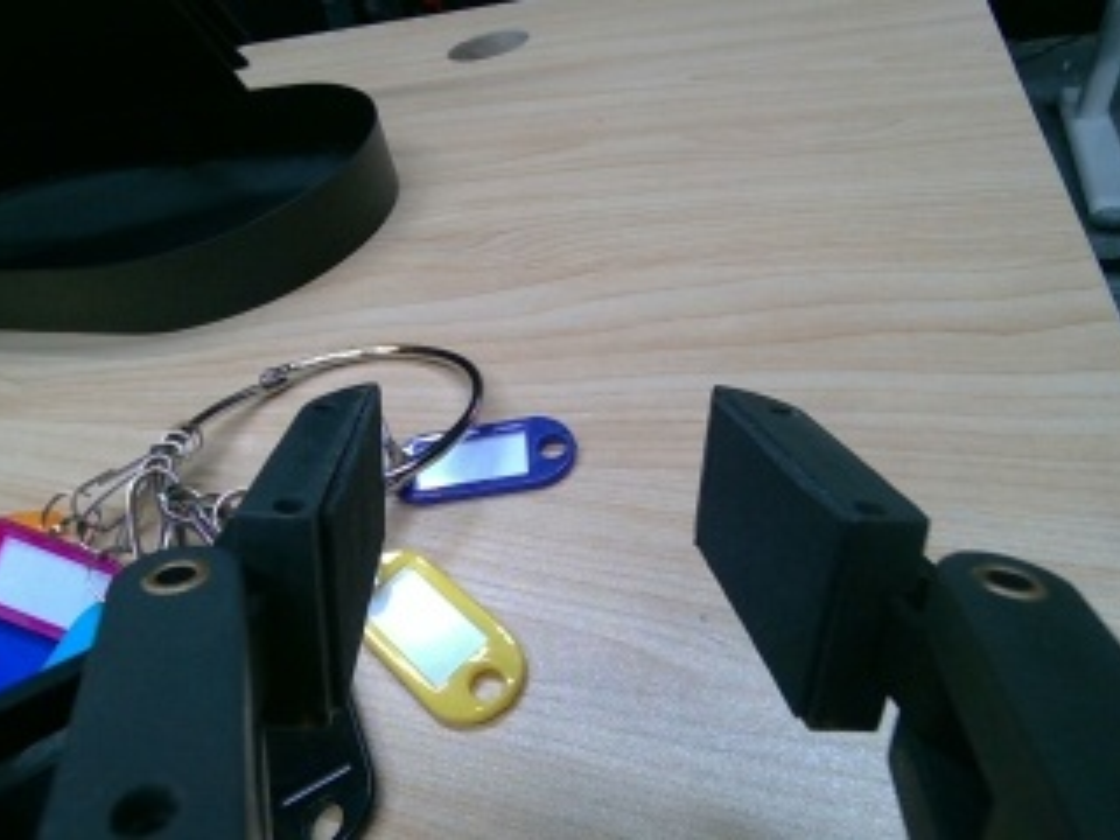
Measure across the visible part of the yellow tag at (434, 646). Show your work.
Actual span: about 2.1 cm
Edges: (401, 680), (478, 603)
Apparent span = sqrt((478 - 401)^2 + (680 - 603)^2) = 109 px
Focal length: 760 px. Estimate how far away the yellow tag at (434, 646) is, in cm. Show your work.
Depth = focal length * actual span / apparent span = 760 * 2.1 / 109 = 14.6 cm
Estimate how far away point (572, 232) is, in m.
0.27
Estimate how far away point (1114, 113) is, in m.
1.46
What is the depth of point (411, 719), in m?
0.14
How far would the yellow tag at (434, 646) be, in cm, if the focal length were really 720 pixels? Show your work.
Depth = focal length * actual span / apparent span = 720 * 2.1 / 109 = 13.9 cm
